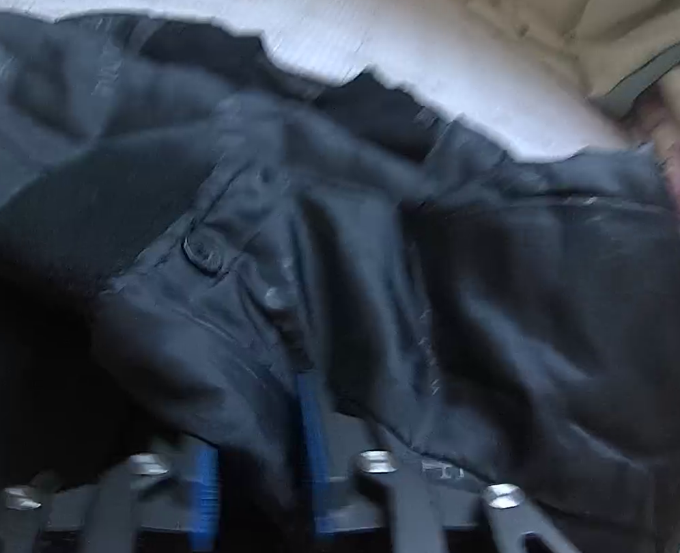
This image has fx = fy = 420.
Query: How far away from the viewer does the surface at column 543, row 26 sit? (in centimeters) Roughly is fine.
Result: 63 centimeters
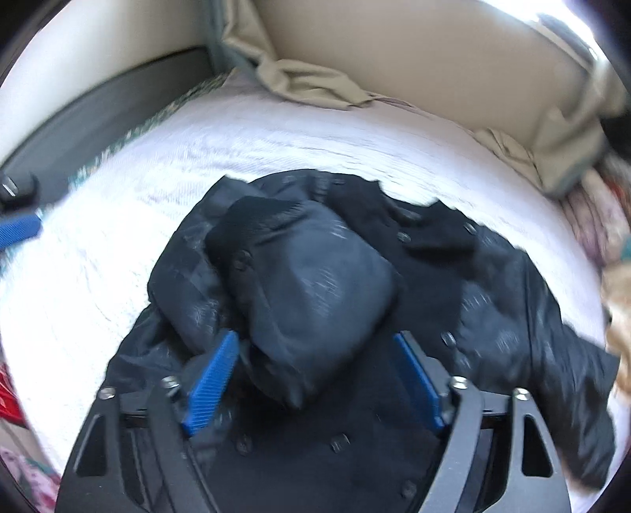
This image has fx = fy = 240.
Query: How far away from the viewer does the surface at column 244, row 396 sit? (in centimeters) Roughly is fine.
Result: 18 centimeters
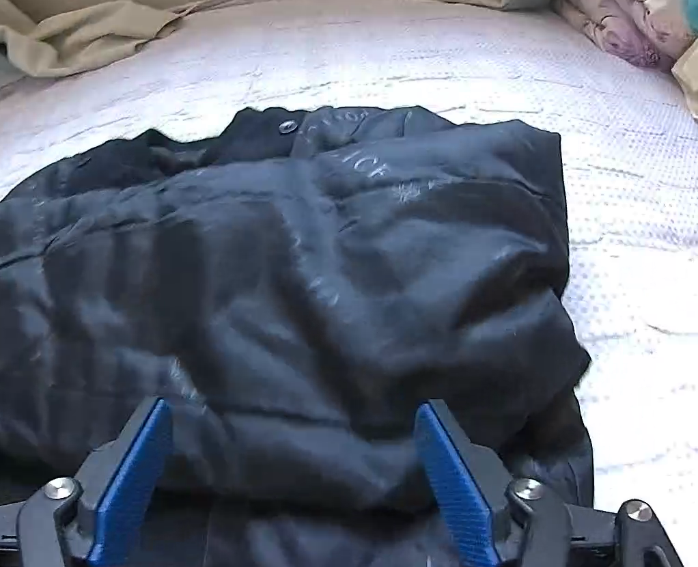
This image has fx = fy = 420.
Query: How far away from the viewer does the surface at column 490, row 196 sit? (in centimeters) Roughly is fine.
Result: 17 centimeters
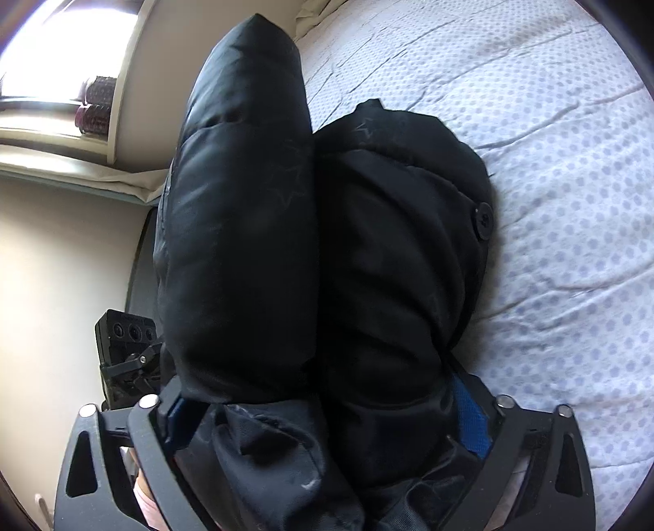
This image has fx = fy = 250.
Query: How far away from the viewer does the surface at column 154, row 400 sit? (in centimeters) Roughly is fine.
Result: 7 centimeters
